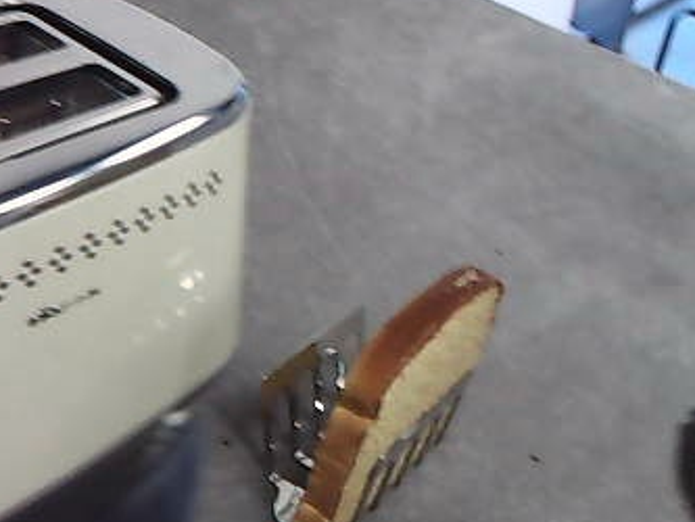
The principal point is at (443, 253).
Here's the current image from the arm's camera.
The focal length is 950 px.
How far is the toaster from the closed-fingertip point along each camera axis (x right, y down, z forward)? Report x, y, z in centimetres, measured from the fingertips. [-16.0, -5.6, 22.0]
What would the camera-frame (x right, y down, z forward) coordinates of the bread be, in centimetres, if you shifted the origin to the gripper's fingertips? [-2.0, 3.2, 27.6]
